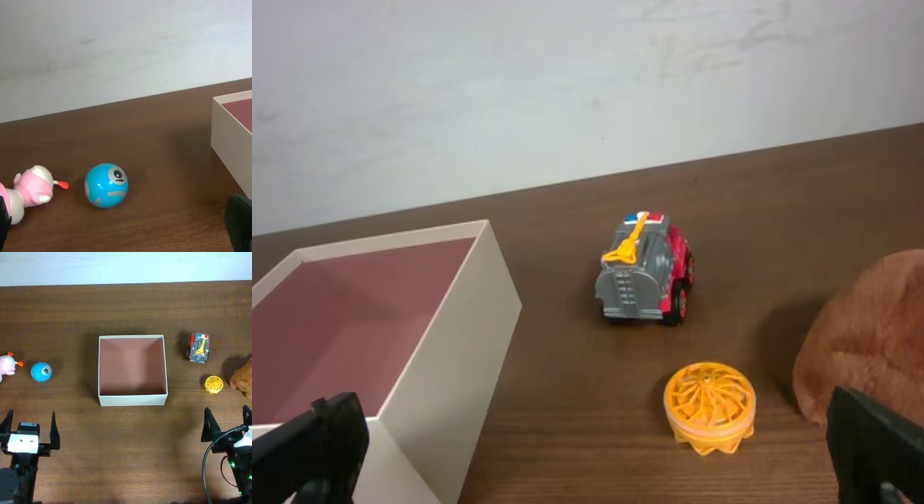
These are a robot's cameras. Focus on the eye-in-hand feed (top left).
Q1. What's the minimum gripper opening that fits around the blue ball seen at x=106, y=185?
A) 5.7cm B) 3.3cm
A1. A) 5.7cm

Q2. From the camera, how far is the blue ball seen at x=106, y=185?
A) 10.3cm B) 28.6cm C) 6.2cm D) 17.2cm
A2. B) 28.6cm

